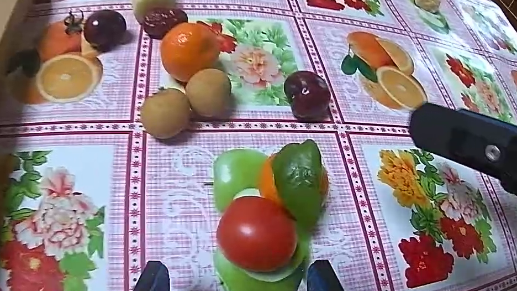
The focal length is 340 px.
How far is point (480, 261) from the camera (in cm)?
17.6
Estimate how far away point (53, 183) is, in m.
0.16
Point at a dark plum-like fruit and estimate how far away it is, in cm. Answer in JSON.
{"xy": [105, 25], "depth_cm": 19.7}
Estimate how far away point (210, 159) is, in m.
0.18
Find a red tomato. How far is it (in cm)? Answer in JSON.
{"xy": [255, 233], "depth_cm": 13.8}
